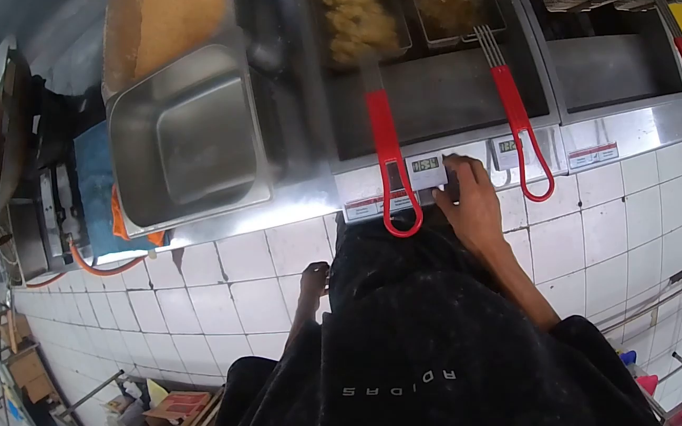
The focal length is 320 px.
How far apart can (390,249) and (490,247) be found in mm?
167

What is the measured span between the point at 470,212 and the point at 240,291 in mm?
1468

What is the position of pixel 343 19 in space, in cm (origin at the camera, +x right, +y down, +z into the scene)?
(-0.2, -39.6, 57.7)

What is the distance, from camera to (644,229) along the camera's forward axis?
1138 millimetres

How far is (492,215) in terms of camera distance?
1.269ft

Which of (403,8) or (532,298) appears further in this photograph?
(403,8)

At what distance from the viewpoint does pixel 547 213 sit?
125.6 centimetres

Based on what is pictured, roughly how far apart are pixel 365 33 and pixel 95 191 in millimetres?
782

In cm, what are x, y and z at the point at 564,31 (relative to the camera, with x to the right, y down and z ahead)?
(56.7, -45.9, 57.7)

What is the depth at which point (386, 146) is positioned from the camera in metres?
0.43

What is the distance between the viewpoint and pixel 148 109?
0.56 m

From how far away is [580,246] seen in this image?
1.25 metres

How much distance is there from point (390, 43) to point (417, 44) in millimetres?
52

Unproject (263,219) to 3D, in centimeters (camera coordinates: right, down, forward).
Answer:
(-14.2, 1.3, 58.2)

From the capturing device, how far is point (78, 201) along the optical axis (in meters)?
0.71

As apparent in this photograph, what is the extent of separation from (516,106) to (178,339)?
207.3 centimetres

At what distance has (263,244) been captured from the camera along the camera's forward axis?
1.54m

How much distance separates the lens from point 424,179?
481 mm

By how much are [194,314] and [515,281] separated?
5.819ft

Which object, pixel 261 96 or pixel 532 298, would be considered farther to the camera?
pixel 261 96
